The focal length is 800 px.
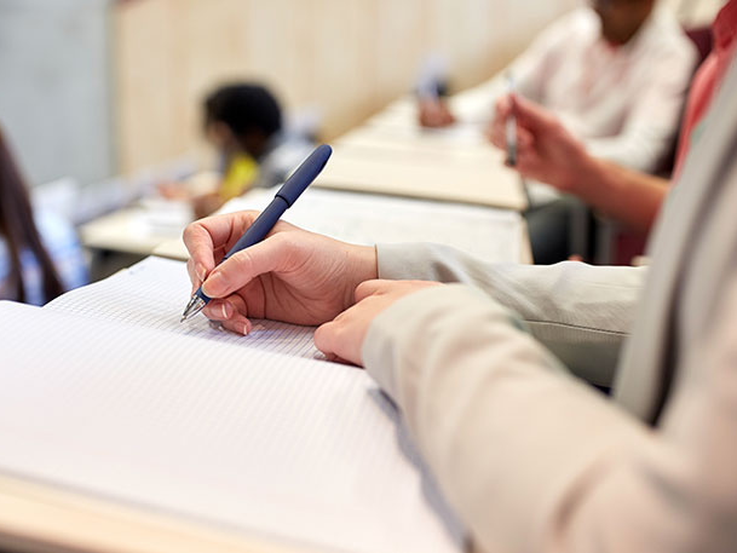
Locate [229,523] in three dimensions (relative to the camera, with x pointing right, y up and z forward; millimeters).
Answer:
(-72, -128, 410)

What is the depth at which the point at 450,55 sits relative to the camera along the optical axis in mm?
4933

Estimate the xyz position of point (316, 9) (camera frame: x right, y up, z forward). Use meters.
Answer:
(-0.32, 1.66, 4.95)

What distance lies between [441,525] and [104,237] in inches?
92.6

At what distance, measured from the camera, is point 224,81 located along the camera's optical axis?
5.10 m

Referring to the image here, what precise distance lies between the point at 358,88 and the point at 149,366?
470 centimetres

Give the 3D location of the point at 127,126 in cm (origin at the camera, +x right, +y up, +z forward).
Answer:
(-159, 99, 521)

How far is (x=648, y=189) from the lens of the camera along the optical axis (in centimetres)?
148

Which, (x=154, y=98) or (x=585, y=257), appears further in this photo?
(x=154, y=98)

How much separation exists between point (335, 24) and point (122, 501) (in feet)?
15.9

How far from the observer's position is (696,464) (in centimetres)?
34

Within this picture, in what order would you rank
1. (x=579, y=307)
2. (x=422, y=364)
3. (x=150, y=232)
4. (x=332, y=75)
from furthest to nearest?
(x=332, y=75) → (x=150, y=232) → (x=579, y=307) → (x=422, y=364)

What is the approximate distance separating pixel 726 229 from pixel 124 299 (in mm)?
518

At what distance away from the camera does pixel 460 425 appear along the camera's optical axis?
0.44 metres

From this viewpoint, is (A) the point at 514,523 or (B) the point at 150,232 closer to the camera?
(A) the point at 514,523

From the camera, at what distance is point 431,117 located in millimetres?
2605

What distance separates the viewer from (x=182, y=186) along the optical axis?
12.0 feet

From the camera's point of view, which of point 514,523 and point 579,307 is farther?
point 579,307

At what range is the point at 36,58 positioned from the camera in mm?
5006

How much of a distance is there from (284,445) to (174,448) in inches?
2.6

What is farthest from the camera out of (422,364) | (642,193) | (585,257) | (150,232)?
(150,232)

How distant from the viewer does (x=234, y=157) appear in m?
3.73

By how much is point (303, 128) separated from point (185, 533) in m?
4.24
